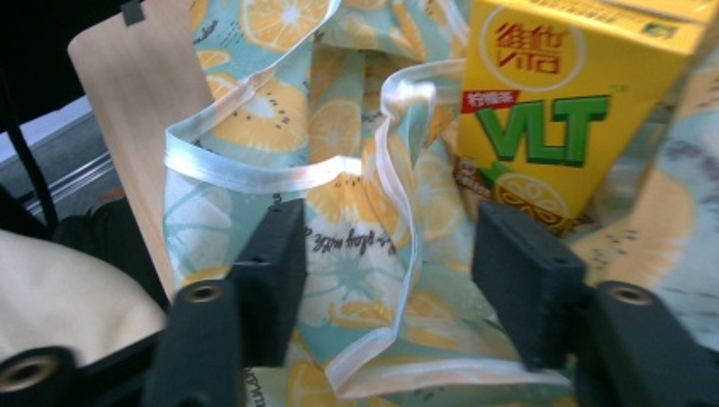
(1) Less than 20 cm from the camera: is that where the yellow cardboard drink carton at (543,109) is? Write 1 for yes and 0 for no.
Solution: 1
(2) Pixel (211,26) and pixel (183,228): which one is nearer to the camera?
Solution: pixel (183,228)
